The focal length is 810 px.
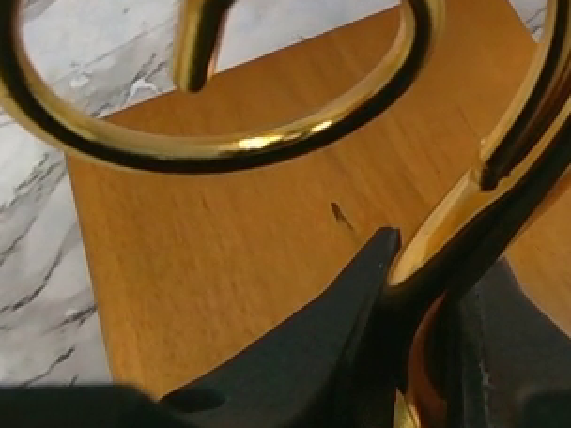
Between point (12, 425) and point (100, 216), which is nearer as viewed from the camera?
point (12, 425)

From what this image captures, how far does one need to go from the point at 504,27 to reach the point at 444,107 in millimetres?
32

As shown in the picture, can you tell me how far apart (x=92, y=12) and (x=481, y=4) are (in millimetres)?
125

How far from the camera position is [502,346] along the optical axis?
8.8 centimetres

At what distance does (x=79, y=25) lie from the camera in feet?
0.875

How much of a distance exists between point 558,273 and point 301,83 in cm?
8.2

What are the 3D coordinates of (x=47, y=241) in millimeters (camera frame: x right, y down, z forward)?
(-60, 6, 232)

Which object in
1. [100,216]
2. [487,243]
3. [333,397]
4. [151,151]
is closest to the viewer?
[333,397]

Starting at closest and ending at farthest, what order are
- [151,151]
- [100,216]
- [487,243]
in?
[487,243] < [151,151] < [100,216]

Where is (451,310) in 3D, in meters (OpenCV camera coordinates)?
(0.022, 0.013, 0.107)

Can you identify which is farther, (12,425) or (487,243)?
(487,243)

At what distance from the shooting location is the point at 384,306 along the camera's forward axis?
0.360 ft

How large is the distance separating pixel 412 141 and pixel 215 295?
57 mm

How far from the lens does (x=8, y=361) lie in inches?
8.64

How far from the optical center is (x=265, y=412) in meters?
0.073

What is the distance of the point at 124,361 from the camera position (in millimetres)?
185

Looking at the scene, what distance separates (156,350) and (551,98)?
0.120 metres

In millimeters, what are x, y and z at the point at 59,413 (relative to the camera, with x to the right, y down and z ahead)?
(-9, 8, 37)

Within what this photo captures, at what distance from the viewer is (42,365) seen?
21.6 cm

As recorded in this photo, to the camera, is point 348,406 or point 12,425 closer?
point 12,425

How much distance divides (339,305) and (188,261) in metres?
0.089

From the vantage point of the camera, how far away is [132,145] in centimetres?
12.1

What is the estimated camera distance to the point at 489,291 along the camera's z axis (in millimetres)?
106
